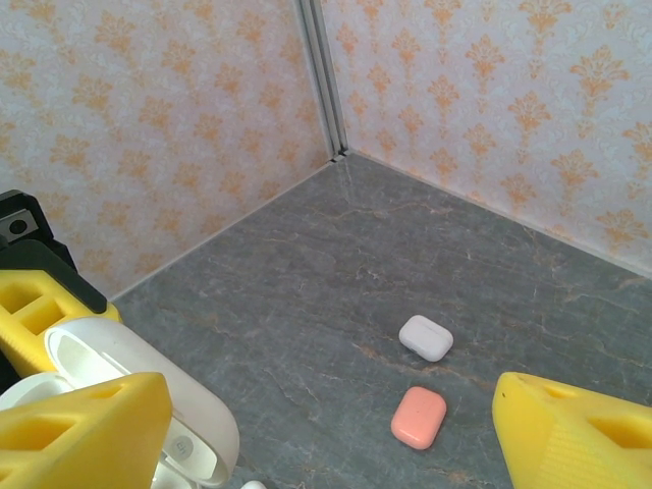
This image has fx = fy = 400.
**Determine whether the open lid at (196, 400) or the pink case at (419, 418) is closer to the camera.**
the open lid

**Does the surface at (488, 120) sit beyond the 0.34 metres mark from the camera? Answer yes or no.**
yes

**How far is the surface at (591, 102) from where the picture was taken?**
roughly 45.8 centimetres

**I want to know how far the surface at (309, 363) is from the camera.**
roughly 49.7 centimetres

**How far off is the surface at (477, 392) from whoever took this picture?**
roughly 42.7 centimetres

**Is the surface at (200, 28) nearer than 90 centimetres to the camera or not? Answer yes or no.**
yes

